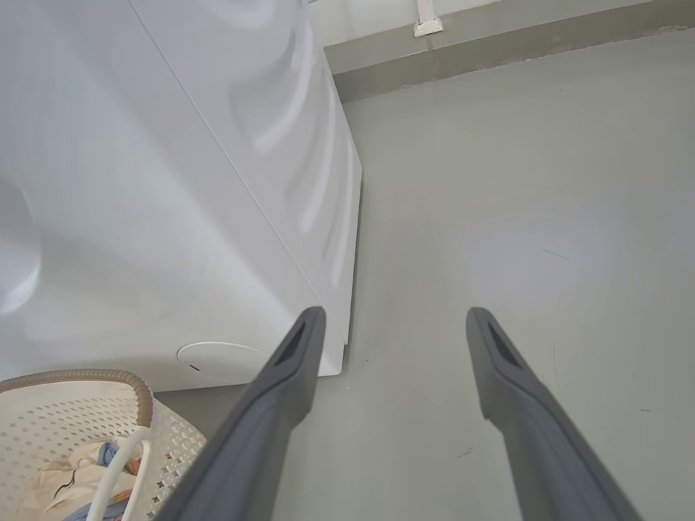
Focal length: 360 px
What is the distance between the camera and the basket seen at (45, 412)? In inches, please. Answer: ~17.8 inches
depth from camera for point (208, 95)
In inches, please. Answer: ~9.6 inches
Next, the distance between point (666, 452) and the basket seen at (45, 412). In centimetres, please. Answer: ~66.7 centimetres
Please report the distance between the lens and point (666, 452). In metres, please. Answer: ~0.275 metres
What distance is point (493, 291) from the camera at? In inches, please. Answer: ~16.9 inches
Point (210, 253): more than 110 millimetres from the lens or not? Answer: yes
